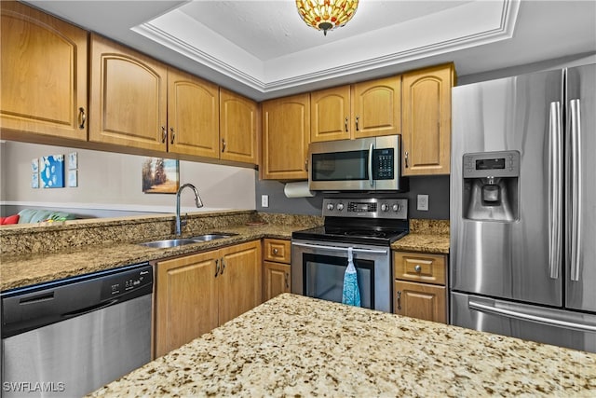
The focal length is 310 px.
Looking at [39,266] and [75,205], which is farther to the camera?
[75,205]

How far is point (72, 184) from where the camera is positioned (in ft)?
15.1

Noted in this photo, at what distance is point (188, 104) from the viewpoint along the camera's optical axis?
229 centimetres

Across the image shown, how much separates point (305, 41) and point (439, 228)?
175 centimetres

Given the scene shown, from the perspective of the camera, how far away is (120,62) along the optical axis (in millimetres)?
1854

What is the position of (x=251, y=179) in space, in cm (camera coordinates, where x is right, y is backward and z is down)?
(-50, -341, -21)

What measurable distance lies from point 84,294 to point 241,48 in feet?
6.41

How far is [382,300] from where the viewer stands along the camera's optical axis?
2.03 meters

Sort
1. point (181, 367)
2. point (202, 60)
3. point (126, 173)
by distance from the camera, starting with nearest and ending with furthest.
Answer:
point (181, 367) → point (202, 60) → point (126, 173)

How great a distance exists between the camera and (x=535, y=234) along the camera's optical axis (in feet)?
5.25

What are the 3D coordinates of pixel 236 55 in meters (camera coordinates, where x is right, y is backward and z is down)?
(-0.47, -2.37, -1.08)

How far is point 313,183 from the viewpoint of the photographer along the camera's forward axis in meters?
2.64

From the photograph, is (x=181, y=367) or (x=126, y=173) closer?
(x=181, y=367)

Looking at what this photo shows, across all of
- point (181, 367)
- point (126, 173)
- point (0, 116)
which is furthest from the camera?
point (126, 173)

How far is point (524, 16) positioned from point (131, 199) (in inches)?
162

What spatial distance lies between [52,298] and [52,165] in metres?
4.62

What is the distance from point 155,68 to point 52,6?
61cm

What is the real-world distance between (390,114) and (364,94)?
27 centimetres

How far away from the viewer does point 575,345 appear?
155 cm

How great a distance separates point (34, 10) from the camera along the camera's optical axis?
1.50m

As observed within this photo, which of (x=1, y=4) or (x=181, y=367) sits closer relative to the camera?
(x=181, y=367)

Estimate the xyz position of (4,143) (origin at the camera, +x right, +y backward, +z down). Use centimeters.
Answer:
(-557, -593, -106)

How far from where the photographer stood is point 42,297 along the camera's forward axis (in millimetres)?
1245
